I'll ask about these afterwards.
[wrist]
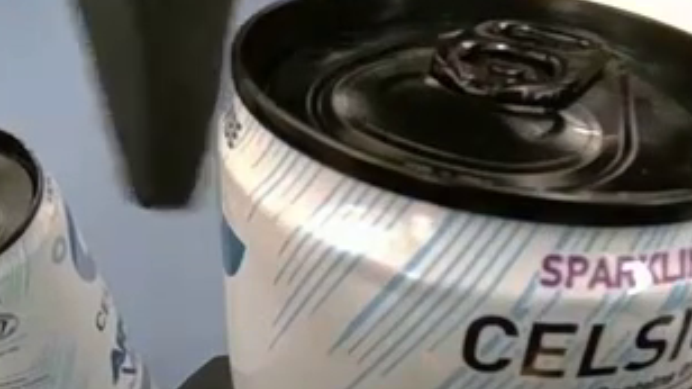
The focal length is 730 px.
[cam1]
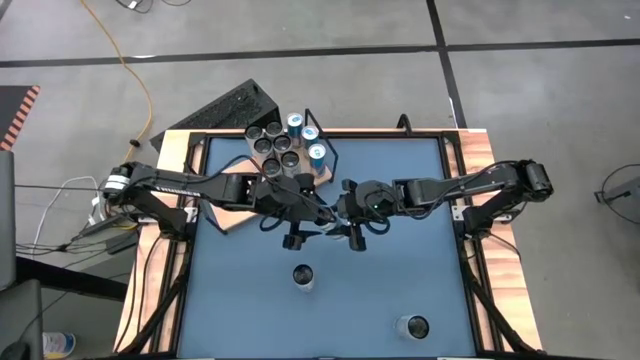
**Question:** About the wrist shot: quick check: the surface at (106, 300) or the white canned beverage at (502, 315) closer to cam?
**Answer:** The white canned beverage at (502, 315) is nearer.

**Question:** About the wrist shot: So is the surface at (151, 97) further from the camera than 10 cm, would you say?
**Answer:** No.

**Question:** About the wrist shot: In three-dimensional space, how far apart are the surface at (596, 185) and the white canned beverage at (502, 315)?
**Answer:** 1.5 cm or so.

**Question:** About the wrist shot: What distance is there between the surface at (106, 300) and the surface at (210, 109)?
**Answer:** About 17.7 cm, straight-line.

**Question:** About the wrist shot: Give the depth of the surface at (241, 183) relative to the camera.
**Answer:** I'd say 6.5 cm.

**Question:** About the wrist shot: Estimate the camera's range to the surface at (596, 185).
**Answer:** Approximately 6.3 cm.

